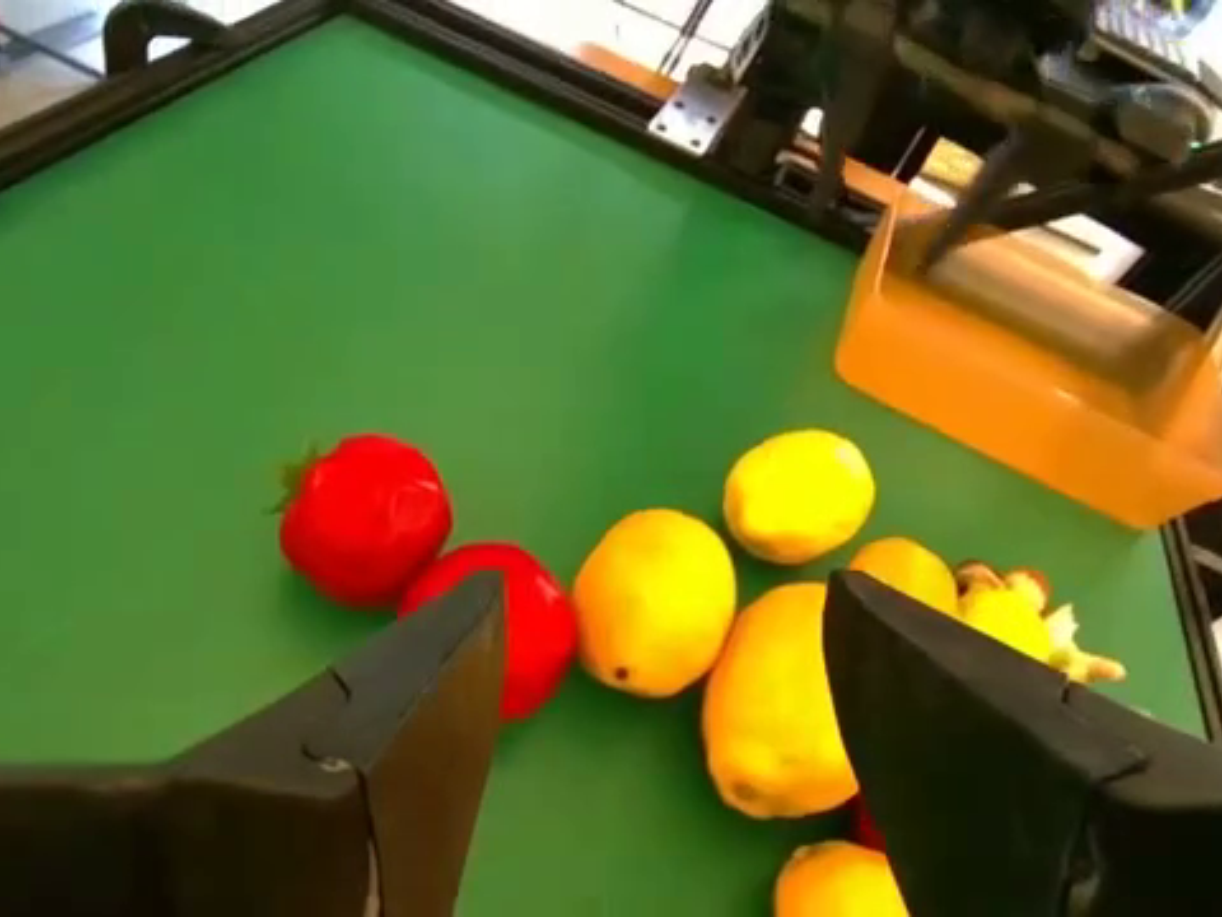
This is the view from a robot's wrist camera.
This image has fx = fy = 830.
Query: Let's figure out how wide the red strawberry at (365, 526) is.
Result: about 6.4cm
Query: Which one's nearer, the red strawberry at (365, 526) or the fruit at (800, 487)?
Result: the red strawberry
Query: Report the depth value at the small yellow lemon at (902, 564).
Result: about 38.3cm
